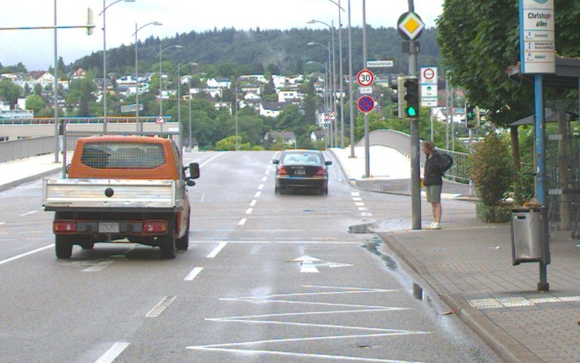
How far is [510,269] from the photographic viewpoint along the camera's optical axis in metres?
26.2

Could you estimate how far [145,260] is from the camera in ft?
98.7

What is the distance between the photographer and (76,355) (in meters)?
15.5

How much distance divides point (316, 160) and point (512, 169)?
19.8m

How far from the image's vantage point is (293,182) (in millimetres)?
62219

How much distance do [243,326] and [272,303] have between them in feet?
10.7

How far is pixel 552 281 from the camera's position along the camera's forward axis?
23639 mm

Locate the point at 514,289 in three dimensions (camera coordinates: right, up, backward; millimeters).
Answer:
(2567, -1224, -22769)

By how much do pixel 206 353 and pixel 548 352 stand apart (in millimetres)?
2711

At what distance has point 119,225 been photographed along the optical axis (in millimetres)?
29994

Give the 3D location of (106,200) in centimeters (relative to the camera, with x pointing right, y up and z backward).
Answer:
(-275, -29, -2987)

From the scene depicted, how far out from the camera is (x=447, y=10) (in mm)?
41156

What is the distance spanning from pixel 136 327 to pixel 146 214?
14.2m

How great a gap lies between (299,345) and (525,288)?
7078 millimetres

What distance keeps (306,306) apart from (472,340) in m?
4.04

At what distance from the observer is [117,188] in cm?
2987

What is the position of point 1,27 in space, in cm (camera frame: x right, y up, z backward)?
(-974, 516, -6728)

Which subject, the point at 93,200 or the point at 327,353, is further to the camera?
the point at 93,200

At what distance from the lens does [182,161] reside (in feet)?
105
